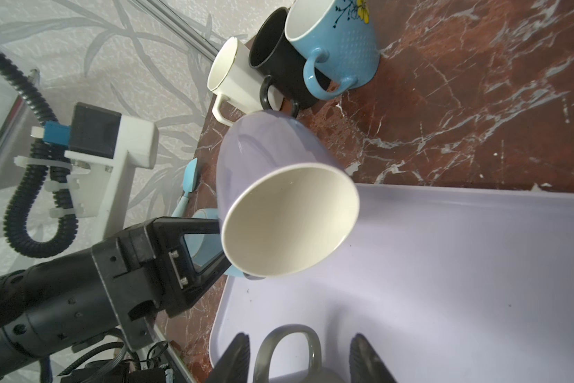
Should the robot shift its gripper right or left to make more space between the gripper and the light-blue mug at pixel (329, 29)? left
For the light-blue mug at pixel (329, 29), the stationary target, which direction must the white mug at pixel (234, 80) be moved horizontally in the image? right
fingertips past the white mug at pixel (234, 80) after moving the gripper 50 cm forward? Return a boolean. True
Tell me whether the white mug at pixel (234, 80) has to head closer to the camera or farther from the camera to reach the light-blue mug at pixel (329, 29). closer
